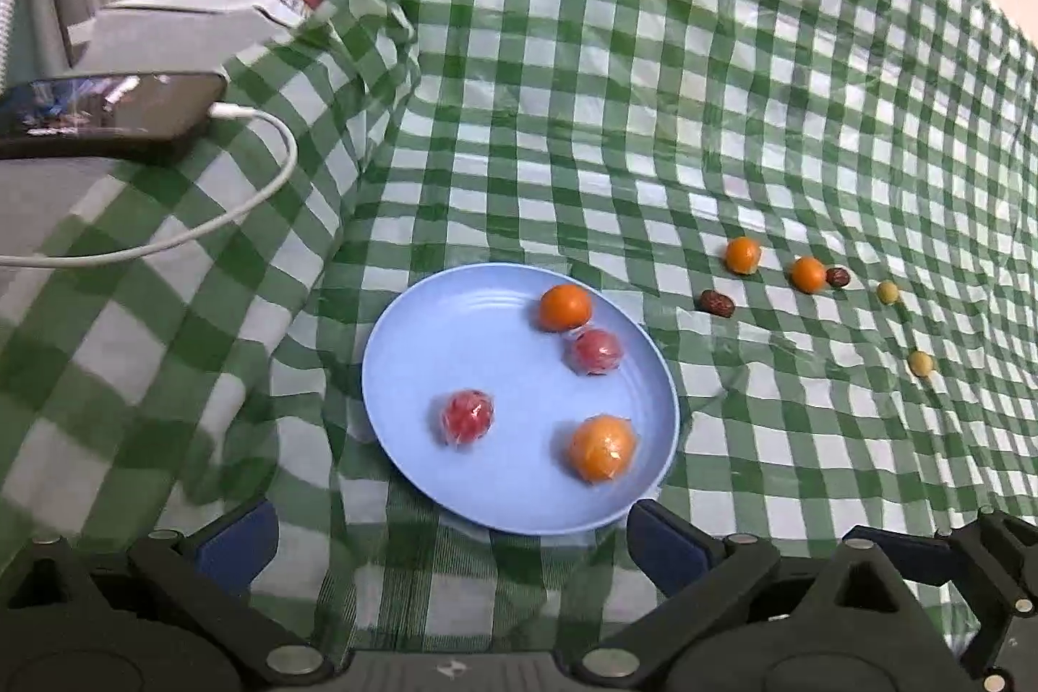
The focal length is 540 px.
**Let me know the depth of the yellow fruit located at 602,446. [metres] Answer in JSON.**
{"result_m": 0.293}

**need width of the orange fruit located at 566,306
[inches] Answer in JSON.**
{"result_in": 1.4}

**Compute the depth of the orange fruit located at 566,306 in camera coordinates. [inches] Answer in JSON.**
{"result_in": 14.1}

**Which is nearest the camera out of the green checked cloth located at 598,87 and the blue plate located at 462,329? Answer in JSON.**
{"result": "blue plate"}

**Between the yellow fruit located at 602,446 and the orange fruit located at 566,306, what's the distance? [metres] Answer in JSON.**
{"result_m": 0.108}

